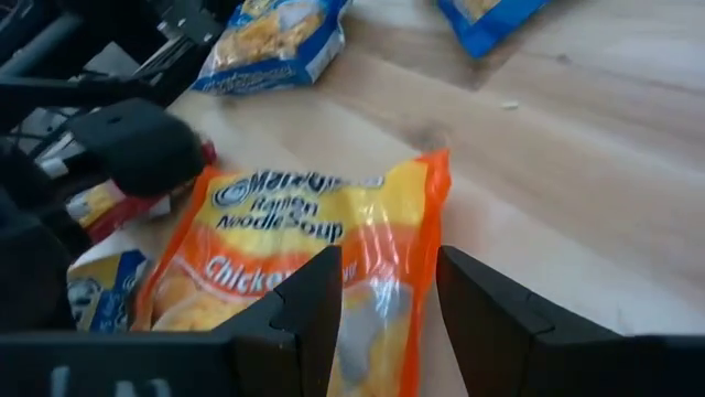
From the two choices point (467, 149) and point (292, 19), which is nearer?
point (467, 149)

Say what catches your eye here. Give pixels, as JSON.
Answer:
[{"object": "packet", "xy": [297, 243]}]

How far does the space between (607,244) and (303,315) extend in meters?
0.114

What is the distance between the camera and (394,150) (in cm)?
19.4

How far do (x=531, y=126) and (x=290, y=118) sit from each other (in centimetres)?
16.1

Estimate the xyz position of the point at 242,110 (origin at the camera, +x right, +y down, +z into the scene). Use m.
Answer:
(-0.094, -0.074, 0.292)

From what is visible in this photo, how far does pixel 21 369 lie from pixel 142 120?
5.91 inches

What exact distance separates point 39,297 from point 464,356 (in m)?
0.108

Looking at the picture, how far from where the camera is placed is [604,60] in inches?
6.55

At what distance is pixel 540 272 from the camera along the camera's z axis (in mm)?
127

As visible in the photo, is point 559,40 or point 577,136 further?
point 559,40

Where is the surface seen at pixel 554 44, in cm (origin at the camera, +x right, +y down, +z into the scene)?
(10.5, -8.3, 18.6)

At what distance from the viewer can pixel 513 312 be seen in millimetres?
64

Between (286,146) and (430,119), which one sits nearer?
(430,119)

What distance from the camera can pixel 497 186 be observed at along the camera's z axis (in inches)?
6.07

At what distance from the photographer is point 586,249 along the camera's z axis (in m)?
0.124

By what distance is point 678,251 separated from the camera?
0.368 ft

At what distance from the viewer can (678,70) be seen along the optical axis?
5.79 inches
